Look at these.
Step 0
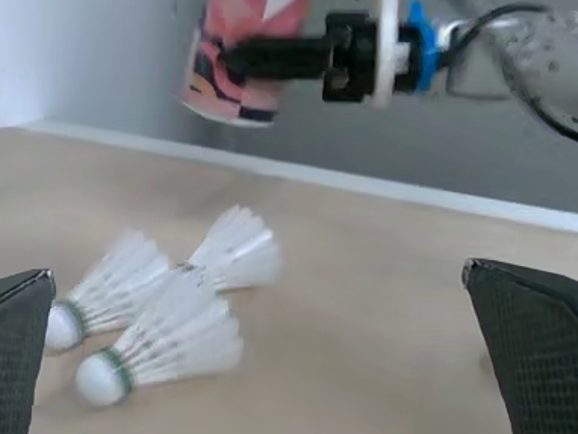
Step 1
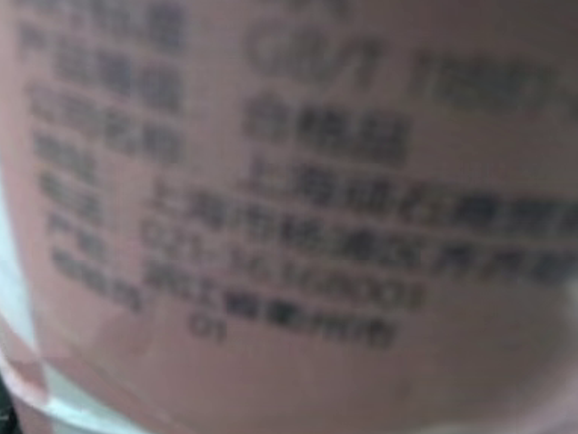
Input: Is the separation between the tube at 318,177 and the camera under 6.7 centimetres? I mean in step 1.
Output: yes
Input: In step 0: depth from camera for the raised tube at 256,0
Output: 40.5 centimetres
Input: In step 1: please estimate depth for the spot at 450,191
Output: 4.2 centimetres
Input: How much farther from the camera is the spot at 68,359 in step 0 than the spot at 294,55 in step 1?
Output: 25.9 centimetres
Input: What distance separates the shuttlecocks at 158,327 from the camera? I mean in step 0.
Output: 29.3 centimetres
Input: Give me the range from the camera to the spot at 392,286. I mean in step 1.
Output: 4.5 centimetres
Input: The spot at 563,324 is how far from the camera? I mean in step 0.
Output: 7.8 centimetres
